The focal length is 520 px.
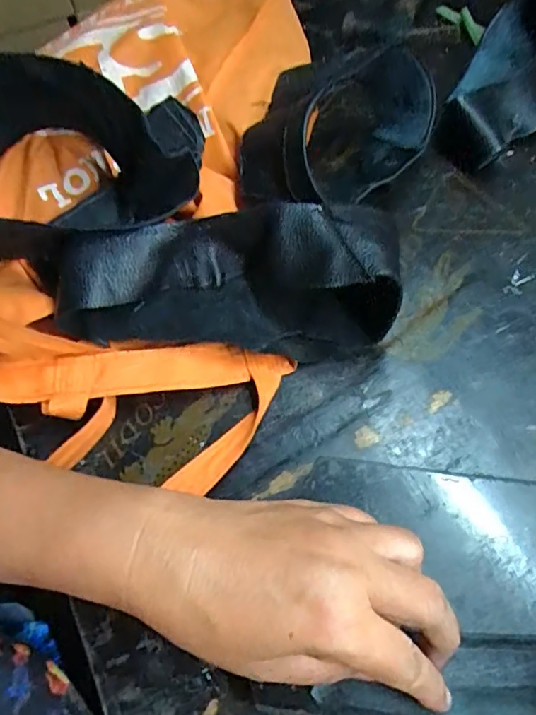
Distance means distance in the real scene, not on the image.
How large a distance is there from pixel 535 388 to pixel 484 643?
0.17 meters

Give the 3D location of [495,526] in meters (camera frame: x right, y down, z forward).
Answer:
(0.126, 0.094, 0.287)

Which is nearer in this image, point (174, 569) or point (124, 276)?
point (174, 569)

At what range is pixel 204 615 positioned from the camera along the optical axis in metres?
0.21

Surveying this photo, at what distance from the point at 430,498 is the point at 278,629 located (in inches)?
5.12

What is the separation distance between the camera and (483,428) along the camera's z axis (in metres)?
0.34

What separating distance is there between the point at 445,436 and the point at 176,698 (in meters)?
0.22

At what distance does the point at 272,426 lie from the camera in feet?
1.16

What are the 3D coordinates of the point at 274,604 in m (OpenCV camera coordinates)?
(0.003, 0.098, 0.209)

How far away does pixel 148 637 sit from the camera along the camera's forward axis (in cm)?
29.4

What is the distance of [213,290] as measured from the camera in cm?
38.5

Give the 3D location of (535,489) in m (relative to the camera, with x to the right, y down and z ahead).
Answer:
(0.154, 0.076, 0.296)

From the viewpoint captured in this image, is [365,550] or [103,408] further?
[103,408]

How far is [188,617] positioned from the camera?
0.21 m

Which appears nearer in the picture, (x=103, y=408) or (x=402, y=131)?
(x=103, y=408)

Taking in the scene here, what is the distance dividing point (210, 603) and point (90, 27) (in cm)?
46.4

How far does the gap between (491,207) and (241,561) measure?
36.2cm

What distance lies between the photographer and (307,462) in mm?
340

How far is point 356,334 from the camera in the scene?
355mm

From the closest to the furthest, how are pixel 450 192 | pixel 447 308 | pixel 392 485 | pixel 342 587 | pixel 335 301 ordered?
pixel 342 587, pixel 392 485, pixel 335 301, pixel 447 308, pixel 450 192

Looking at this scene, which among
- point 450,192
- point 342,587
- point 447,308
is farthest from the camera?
point 450,192

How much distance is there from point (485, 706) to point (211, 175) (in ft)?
1.22

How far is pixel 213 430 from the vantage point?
360 mm
